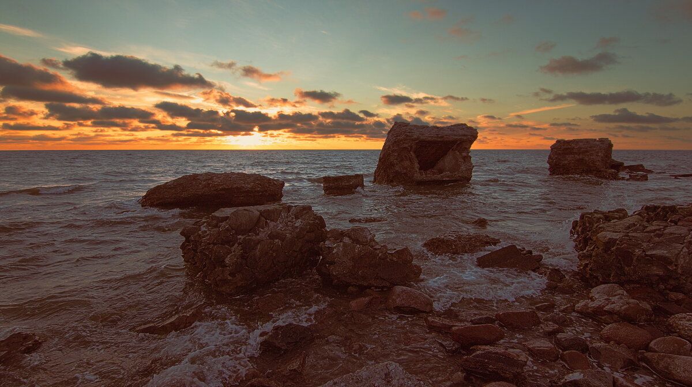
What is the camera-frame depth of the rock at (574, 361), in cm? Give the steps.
Opposite edges: (561, 360), (589, 360)
Actual span parallel to the image plane ≈ 29.3 cm
Span in pixels = 589 - 561 = 28 px
Focal length ≈ 300 px
Depth = focal length × actual span / span in pixels = 300 × 29.3 / 28 = 313.9 cm
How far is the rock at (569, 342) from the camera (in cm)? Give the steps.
Opposite edges: (553, 341), (587, 344)
Actual span parallel to the image plane ≈ 38.8 cm
Span in pixels = √((587 - 553)² + (344 - 341)²) = 34 px
Depth = focal length × actual span / span in pixels = 300 × 38.8 / 34 = 342.4 cm
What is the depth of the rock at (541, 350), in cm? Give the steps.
Opposite edges: (523, 344), (560, 352)
Actual span parallel to the image plane ≈ 41.3 cm
Span in pixels = √((560 - 523)² + (352 - 344)²) = 38 px
Depth = focal length × actual span / span in pixels = 300 × 41.3 / 38 = 326.1 cm
